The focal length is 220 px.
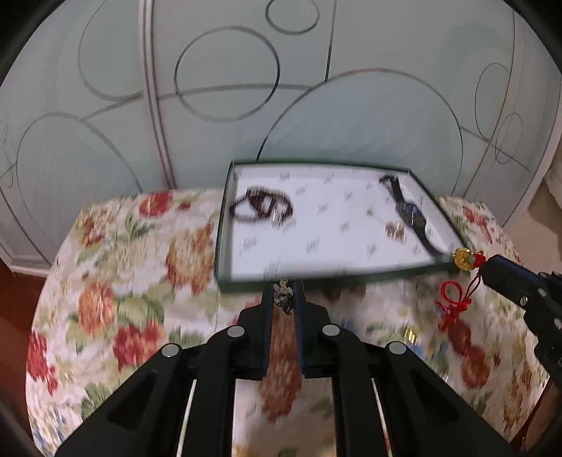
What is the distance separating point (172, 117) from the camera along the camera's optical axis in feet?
0.834

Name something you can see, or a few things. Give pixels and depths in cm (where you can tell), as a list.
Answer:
- black wristwatch [409, 211]: 28.0 cm
- floral tablecloth [141, 281]: 19.7 cm
- red knotted cord charm [453, 302]
- shallow green-rimmed tray [225, 218]: 23.8 cm
- small silver pendant [283, 300]: 13.2 cm
- yellow bead [463, 258]

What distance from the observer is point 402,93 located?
253 millimetres

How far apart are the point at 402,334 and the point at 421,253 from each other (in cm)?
12.6

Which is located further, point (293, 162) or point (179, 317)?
point (293, 162)

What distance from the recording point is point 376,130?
30.7 cm

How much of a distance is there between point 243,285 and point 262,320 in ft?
0.326

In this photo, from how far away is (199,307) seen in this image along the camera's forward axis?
7.41 inches

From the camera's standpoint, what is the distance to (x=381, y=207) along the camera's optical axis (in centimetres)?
30.9

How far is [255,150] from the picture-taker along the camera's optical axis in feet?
1.049

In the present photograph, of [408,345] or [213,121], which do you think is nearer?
[408,345]

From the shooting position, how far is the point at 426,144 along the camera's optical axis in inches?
12.78

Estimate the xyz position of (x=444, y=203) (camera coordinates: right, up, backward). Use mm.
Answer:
(329, 67, -347)

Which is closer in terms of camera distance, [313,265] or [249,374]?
[249,374]

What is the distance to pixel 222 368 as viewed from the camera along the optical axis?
5.8 centimetres

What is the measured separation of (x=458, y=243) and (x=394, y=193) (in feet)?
0.444

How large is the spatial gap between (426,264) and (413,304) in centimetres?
4.7

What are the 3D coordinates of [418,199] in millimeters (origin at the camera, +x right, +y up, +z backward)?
(240, 65, -326)
